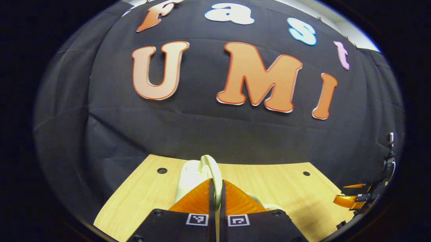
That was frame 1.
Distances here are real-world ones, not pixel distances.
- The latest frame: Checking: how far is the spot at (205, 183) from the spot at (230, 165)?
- That's roughly 59.4 cm.
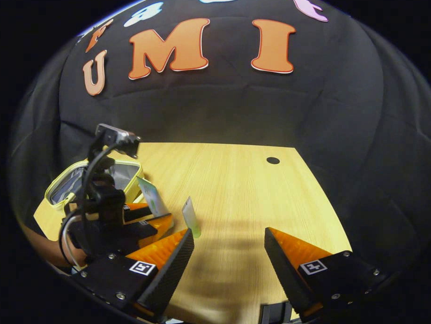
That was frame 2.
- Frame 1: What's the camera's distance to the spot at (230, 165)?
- The camera is 66.8 cm from the spot at (230, 165).
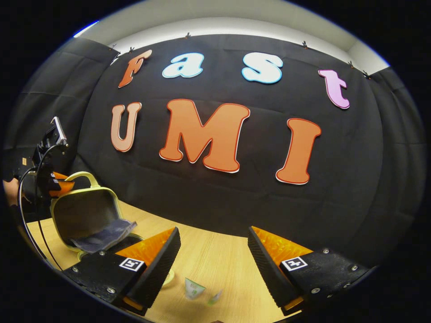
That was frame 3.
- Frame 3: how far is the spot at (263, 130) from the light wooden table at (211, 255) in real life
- approx 57.8 cm
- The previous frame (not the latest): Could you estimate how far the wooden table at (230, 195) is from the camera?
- 39.9 cm.
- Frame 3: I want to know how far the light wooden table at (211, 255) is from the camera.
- The depth is 45.2 cm.
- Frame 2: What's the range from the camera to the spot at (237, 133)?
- About 60.6 cm from the camera.
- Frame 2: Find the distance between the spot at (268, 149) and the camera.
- About 60.2 cm.
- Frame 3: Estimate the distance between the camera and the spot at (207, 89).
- 54.1 cm.
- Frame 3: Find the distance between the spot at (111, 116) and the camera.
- It's roughly 67.7 cm from the lens.
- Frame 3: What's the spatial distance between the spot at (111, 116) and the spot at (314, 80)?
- 109.8 cm or so.
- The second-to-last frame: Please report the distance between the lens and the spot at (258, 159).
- About 54.6 cm.
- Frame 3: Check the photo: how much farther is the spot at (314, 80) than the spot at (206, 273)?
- It's 8.7 cm farther away.
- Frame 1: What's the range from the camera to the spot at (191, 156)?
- I'd say 67.3 cm.
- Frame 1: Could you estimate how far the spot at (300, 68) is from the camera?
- About 44.7 cm from the camera.
